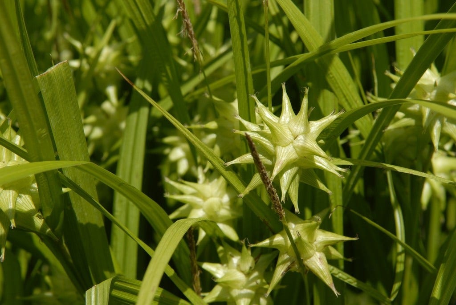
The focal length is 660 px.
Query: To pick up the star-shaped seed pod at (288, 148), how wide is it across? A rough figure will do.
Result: Just about 34 mm.
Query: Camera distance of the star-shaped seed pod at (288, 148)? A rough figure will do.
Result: It's about 179 mm away.
